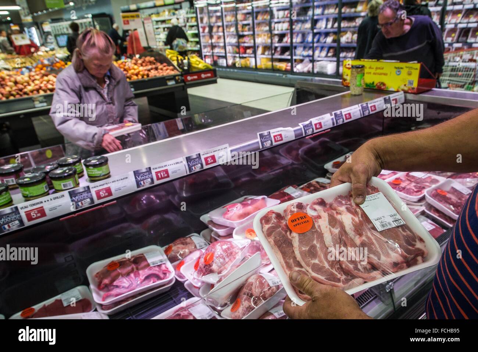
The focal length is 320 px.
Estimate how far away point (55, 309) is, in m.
1.568
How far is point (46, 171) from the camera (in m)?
1.547
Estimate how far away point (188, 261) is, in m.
1.797
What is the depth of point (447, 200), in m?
2.166
